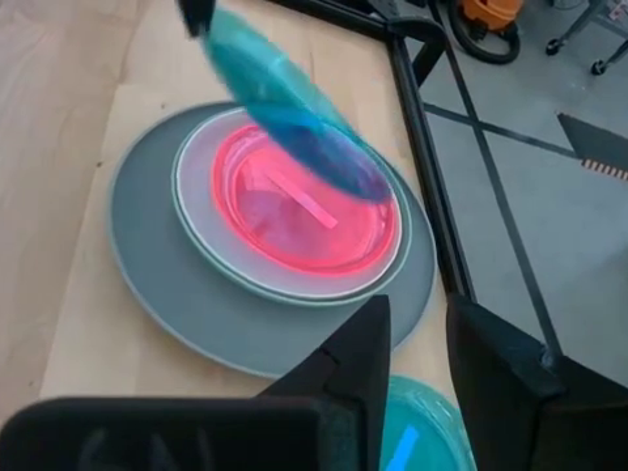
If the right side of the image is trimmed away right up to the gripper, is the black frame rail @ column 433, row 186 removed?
yes

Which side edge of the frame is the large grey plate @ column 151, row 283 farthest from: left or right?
right

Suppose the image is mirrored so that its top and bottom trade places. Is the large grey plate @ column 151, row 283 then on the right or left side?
left

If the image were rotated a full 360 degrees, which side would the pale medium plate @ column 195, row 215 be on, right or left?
left

